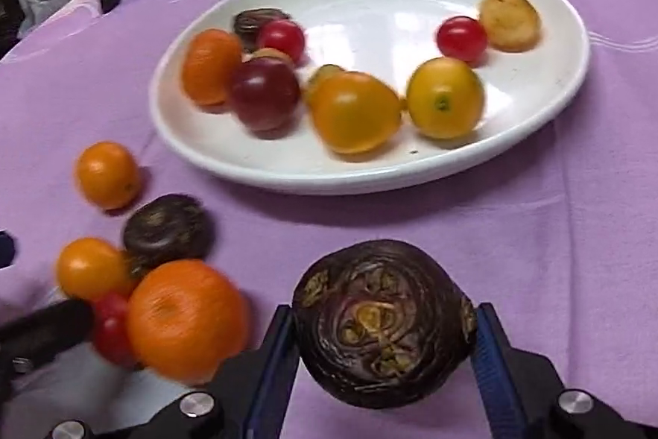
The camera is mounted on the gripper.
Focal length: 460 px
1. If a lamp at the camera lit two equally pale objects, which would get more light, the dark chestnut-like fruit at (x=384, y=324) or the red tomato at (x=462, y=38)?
the dark chestnut-like fruit
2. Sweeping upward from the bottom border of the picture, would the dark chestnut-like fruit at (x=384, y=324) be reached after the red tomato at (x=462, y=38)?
no
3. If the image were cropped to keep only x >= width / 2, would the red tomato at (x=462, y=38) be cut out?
no
